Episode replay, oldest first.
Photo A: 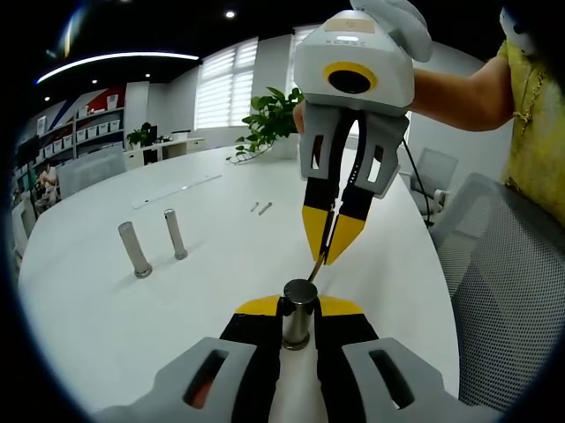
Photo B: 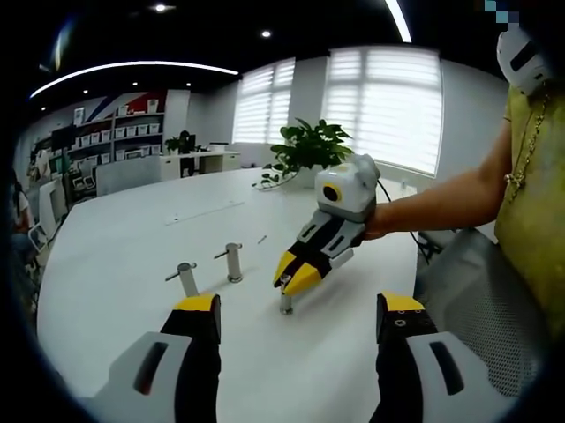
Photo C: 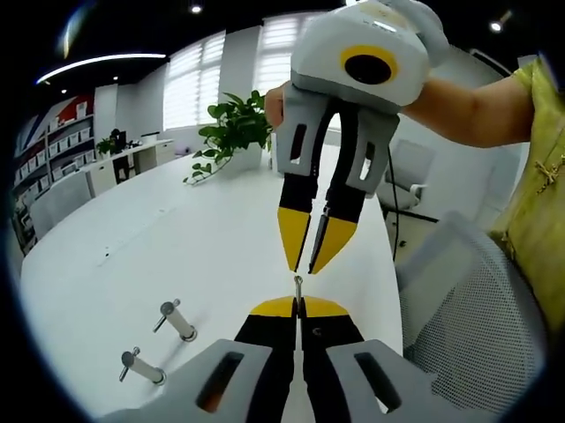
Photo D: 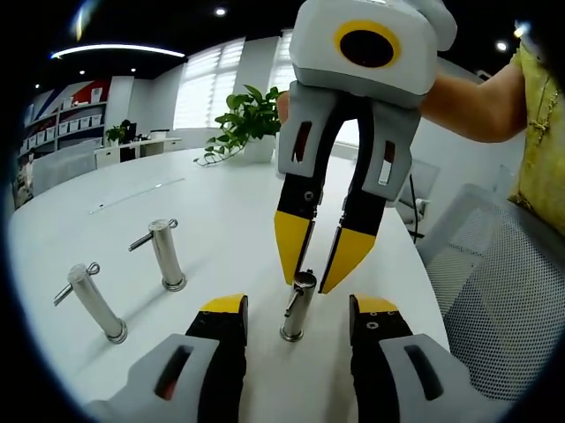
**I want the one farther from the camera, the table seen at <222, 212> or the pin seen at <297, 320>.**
the table

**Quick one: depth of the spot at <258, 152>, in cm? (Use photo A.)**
about 88.2 centimeters

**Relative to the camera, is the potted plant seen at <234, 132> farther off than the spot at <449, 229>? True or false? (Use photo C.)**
true

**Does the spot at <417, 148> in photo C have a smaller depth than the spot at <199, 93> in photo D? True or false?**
true

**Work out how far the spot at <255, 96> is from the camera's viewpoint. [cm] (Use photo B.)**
about 331.2 centimeters

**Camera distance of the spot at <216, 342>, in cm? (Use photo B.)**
about 7.3 centimeters

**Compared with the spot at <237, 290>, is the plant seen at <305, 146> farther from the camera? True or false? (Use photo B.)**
true

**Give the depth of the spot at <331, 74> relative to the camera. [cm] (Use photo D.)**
about 7.7 centimeters

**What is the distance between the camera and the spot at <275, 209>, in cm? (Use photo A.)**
about 35.0 centimeters

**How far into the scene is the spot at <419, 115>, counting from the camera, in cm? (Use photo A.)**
about 164.3 centimeters

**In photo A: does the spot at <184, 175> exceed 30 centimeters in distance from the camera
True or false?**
true

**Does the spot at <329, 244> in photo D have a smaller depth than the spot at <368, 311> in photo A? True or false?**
false

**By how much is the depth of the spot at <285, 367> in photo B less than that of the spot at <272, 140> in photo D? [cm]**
58.5 centimeters

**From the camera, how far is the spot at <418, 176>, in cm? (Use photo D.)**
about 149.4 centimeters

